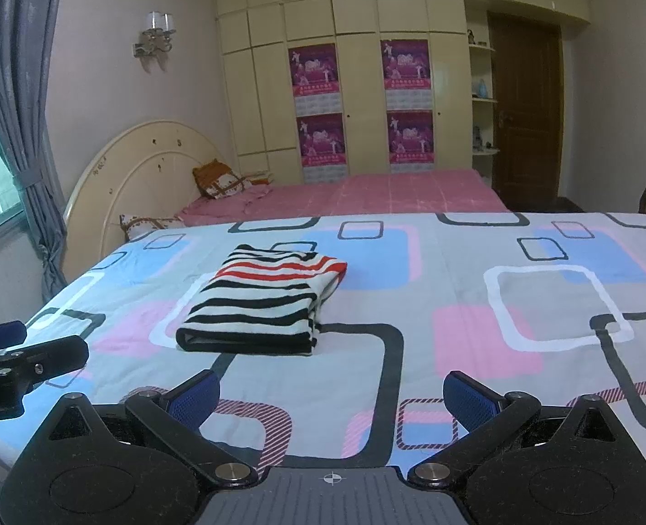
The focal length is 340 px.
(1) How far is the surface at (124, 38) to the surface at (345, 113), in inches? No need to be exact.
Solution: Straight line: 75 inches.
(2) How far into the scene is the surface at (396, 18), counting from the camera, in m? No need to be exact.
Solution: Around 2.28 metres.
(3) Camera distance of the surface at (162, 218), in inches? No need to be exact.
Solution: Depth: 72 inches.
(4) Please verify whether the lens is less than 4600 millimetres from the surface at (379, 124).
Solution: yes
